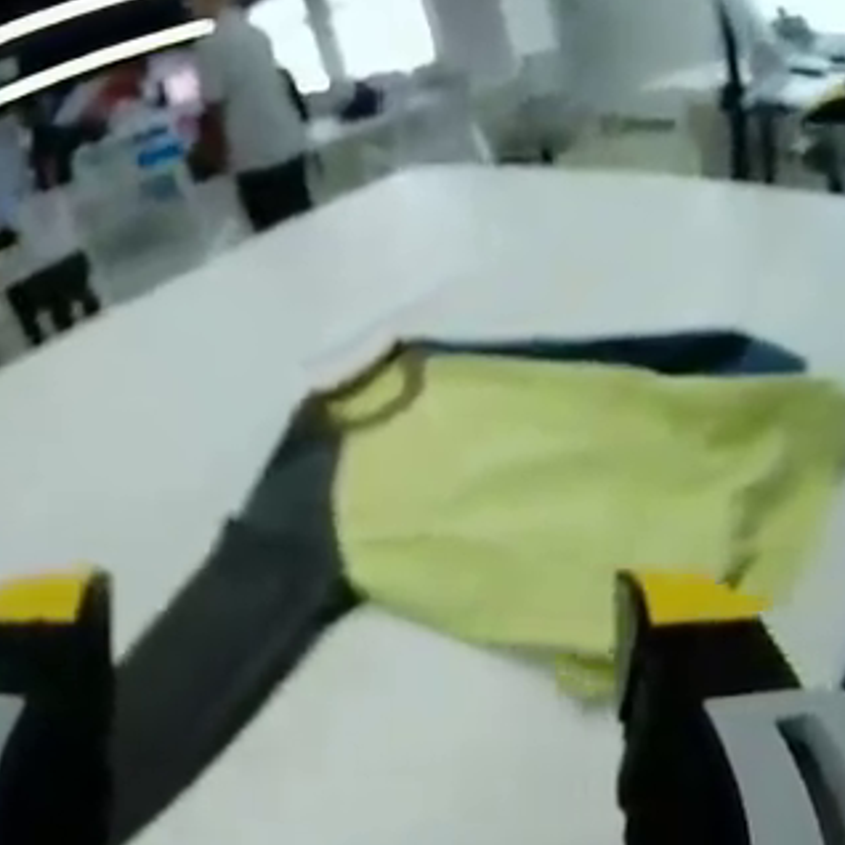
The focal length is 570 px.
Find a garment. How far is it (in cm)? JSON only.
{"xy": [275, 195], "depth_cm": 221.4}
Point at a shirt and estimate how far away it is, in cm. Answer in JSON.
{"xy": [240, 75], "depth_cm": 195.8}
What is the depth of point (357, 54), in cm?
529.3
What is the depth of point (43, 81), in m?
4.719
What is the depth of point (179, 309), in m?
0.922
